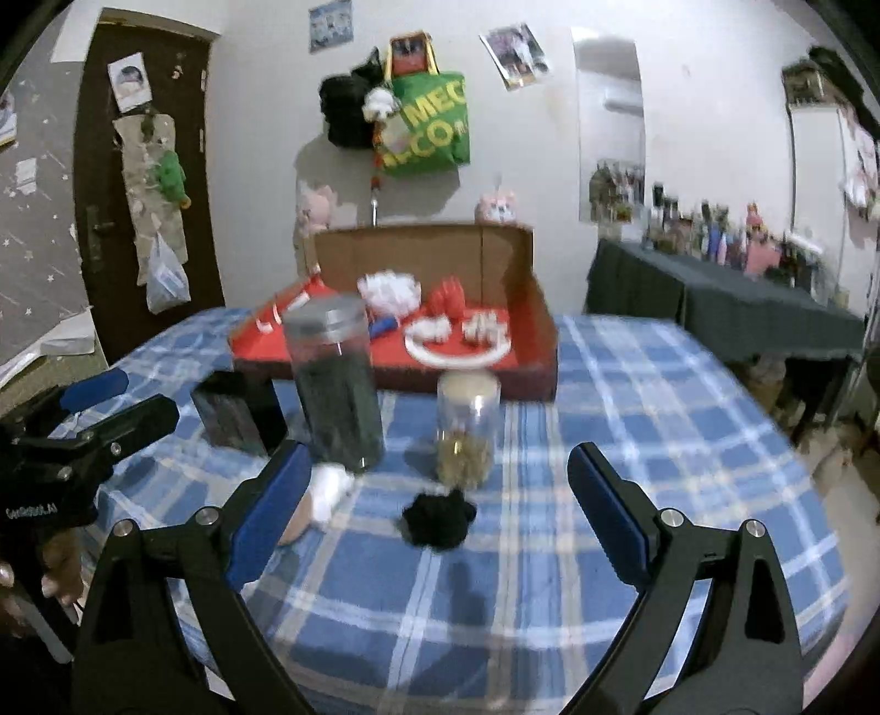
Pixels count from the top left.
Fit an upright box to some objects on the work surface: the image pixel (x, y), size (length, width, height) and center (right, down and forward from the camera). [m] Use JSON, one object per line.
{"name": "black pom-pom", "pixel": [437, 522], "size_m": [0.040, 0.029, 0.029], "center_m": [-0.001, 0.100, 0.190]}

